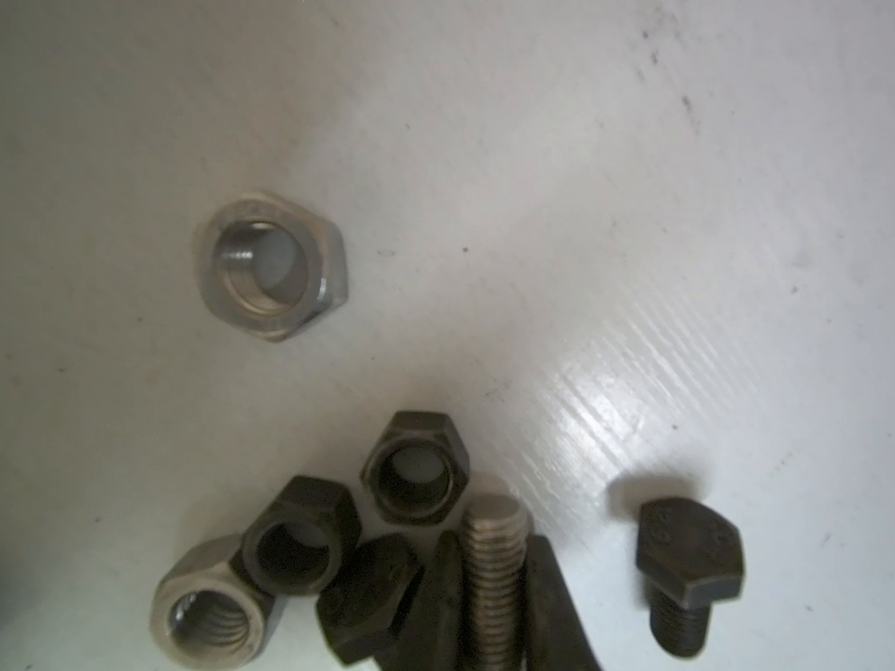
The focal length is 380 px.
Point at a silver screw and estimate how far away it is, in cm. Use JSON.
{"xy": [495, 528], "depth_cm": 7.4}
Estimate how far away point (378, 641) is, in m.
0.075
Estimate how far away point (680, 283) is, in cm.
8.4
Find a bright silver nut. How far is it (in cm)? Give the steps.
Location: (267, 250)
Edges: (205, 303), (332, 224)
Apparent span = √((332 − 205)² + (303 − 224)²) = 150 px
Physical span ≈ 2.7 cm
Depth = focal length × physical span / apparent span = 380 × 2.7 / 150 = 6.8 cm
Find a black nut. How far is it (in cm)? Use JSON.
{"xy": [301, 537], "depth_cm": 8.5}
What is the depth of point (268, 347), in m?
0.081
